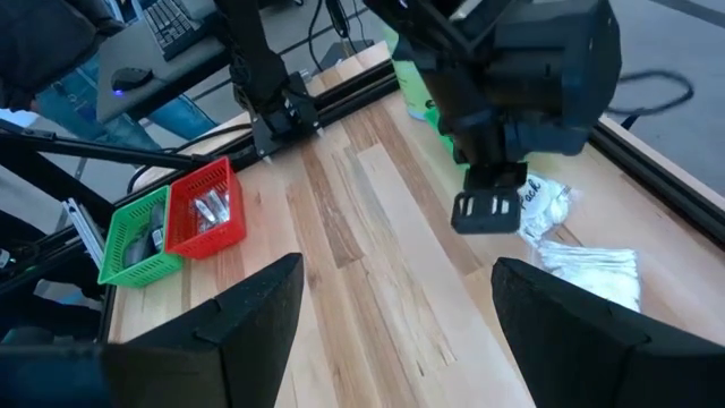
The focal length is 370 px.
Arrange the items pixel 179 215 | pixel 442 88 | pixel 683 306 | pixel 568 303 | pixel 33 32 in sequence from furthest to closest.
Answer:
pixel 33 32, pixel 179 215, pixel 683 306, pixel 442 88, pixel 568 303

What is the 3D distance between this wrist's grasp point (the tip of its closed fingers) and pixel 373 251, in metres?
0.372

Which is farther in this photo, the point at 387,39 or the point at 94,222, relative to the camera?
the point at 94,222

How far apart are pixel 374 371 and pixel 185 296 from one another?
0.317 metres

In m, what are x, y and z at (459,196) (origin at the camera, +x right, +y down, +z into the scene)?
(0.087, -0.008, 0.331)

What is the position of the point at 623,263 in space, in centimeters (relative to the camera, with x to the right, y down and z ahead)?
(25.0, 5.6, 34.9)

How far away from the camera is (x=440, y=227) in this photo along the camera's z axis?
0.467 meters

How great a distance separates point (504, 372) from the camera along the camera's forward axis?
349 mm

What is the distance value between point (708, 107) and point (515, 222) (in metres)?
1.533

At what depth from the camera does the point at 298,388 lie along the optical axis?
0.405 meters

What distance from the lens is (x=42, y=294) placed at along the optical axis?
1.538 metres

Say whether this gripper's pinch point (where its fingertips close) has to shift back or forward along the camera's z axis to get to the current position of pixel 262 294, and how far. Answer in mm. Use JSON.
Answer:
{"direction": "back", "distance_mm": 32}

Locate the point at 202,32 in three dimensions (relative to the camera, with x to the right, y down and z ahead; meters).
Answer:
(-0.417, -0.449, 0.948)

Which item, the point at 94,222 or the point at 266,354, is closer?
the point at 266,354

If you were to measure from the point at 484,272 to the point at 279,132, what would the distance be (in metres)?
0.425

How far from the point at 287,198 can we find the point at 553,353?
1.772ft

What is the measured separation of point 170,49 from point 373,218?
796mm

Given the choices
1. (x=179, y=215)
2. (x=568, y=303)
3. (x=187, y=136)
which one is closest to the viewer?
(x=568, y=303)

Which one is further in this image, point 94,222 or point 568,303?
point 94,222

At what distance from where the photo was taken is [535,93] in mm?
230

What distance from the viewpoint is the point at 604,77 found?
0.225 m

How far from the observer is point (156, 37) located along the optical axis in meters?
1.015

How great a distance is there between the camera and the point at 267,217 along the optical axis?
583 mm

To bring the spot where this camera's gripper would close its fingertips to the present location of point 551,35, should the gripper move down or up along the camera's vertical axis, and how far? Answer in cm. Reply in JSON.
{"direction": "up", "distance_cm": 11.7}

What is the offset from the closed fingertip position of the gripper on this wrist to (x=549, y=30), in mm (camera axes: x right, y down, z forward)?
(98, -120, 103)

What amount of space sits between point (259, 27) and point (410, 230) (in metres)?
0.335

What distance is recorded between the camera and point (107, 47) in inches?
47.27
